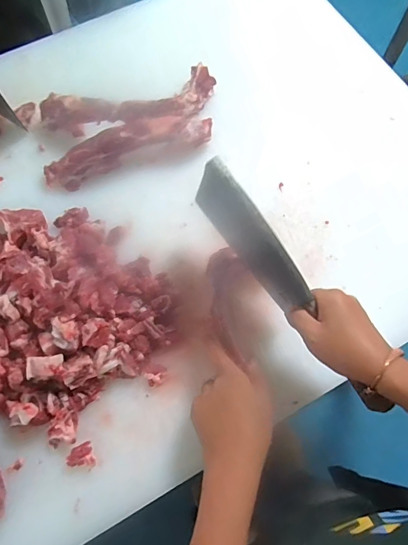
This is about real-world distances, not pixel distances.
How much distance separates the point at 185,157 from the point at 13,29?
16.42 inches

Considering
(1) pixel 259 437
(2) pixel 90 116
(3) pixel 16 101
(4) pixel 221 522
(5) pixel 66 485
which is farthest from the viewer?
(3) pixel 16 101

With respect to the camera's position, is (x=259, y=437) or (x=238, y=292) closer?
(x=259, y=437)

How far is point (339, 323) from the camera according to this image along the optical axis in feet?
1.495

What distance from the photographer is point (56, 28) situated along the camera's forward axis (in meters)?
1.511

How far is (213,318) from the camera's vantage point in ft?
1.836

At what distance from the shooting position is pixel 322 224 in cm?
63.1

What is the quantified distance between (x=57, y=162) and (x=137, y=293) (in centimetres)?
24.9

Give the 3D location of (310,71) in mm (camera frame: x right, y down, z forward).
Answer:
(190, -358, 737)

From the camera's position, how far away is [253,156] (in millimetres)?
672

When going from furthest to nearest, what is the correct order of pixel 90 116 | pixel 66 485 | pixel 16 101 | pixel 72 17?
pixel 72 17, pixel 16 101, pixel 90 116, pixel 66 485

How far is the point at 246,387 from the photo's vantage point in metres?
0.489

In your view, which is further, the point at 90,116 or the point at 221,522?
the point at 90,116

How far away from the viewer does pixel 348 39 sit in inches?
29.80

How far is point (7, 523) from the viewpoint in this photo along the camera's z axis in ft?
1.640

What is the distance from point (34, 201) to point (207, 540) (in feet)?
1.690

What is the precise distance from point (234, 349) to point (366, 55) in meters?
0.593

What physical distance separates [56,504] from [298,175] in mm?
570

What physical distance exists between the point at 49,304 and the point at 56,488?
0.229 meters

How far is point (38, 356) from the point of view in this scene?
52.7 cm

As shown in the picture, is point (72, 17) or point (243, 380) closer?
point (243, 380)

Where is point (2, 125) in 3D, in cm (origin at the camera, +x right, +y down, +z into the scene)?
(-33.3, -24.3, 68.3)

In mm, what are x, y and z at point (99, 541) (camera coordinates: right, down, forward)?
(-433, 1114, 1713)
